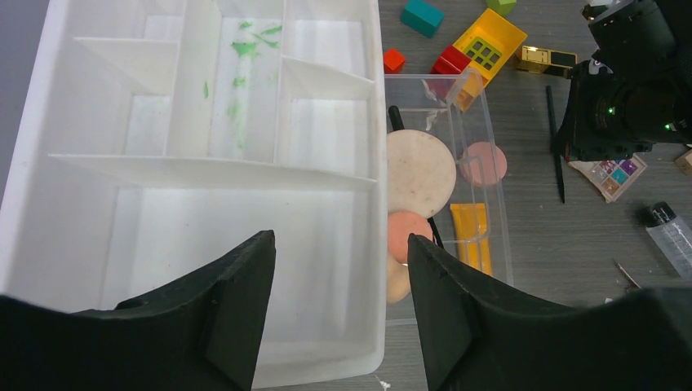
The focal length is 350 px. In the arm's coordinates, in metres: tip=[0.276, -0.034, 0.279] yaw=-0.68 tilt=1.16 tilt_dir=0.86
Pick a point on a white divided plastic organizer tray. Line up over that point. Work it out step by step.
White divided plastic organizer tray: at (200, 138)
Where the gripper would land: (336, 256)
Offset right in the image ≈ -0.081 m
Offset up in the image ≈ 0.068 m
Image right, in the arm's axes = (cos(yaw), sin(yaw)) = (cos(-0.68), sin(-0.68)) = (0.778, -0.629)
Image up, in the arm's axes = (-sin(yaw), cos(yaw)) = (0.629, 0.778)
Move = offset right * image right + offset up * image up = -0.081 * (0.778, -0.629) + 0.068 * (0.629, 0.778) = (-0.020, 0.104) m
Goal = tip + move = (0.276, -0.034) + (-0.020, 0.104) = (0.256, 0.070) m
Distance to move = sqrt((-0.020)^2 + 0.104^2) = 0.106 m
Already lined up (within 0.02 m)? 0.106 >= 0.02, so no
